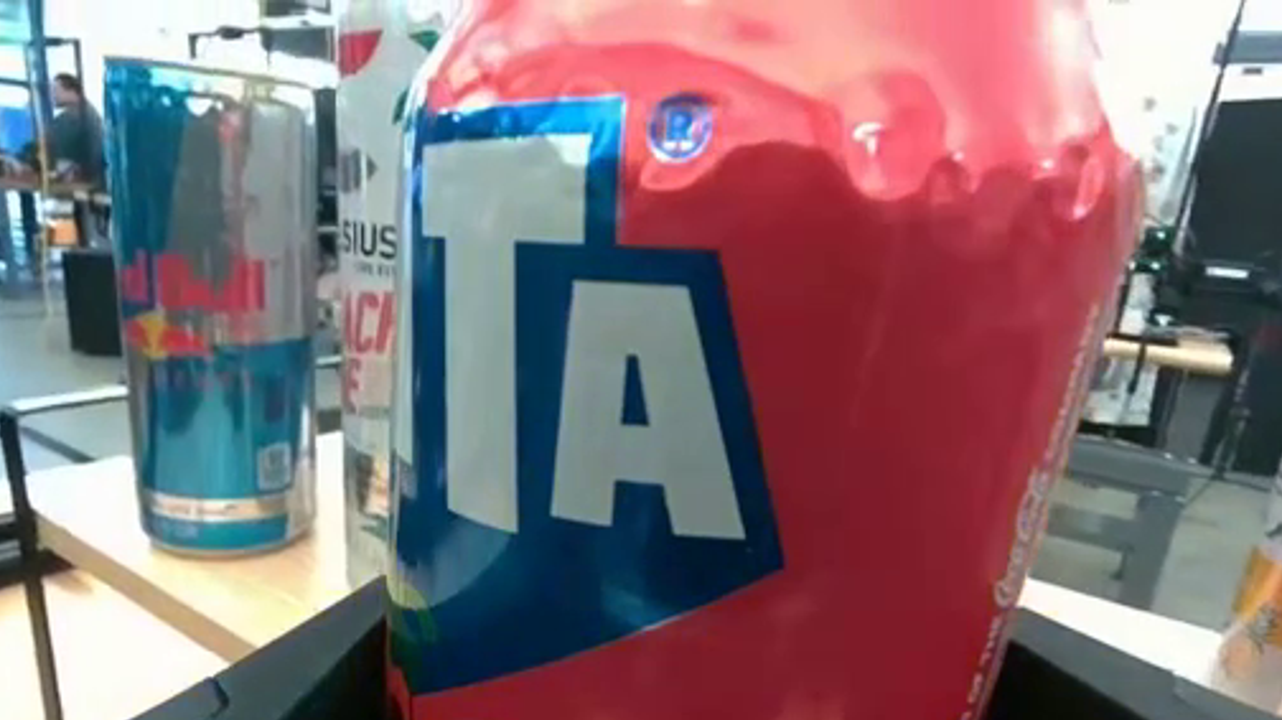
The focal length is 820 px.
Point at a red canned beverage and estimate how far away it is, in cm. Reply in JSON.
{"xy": [771, 207], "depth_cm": 5.2}
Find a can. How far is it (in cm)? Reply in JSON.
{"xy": [212, 169], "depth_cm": 20.8}
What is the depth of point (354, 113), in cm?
17.6
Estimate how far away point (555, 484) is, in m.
0.062
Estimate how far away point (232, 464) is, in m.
0.236
